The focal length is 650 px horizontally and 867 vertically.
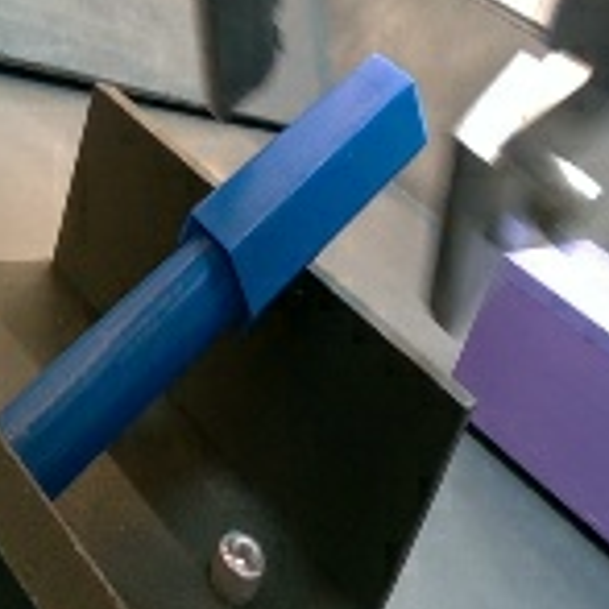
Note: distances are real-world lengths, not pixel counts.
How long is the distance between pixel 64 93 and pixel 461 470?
24.6cm

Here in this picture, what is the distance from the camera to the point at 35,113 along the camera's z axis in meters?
0.295

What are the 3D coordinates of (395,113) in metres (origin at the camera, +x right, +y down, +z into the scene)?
(0.021, -0.033, 0.148)

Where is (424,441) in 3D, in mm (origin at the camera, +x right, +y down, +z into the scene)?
(25, 21, 132)

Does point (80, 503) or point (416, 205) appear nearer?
point (80, 503)

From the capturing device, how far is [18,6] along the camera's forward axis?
1.061ft

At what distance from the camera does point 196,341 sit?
0.122 metres

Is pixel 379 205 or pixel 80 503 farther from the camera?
pixel 379 205

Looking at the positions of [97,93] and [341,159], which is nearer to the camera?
[341,159]

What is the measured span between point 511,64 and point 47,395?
0.508 m

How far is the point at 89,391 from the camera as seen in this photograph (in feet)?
0.377

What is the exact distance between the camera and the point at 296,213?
5.17 inches

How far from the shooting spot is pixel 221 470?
0.505 feet

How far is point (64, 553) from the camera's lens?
7.2cm

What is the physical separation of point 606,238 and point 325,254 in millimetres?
278

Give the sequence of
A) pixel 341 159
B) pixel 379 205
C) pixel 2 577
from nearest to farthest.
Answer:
pixel 2 577
pixel 341 159
pixel 379 205

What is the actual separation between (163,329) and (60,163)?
0.171 m

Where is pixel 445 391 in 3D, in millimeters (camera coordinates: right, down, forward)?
(28, 13, 129)

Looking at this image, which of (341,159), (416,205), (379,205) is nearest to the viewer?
(341,159)

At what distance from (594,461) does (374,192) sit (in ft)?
0.452

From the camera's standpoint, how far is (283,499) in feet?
0.492

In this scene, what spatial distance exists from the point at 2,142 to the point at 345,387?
182 mm

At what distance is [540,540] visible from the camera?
21.8cm
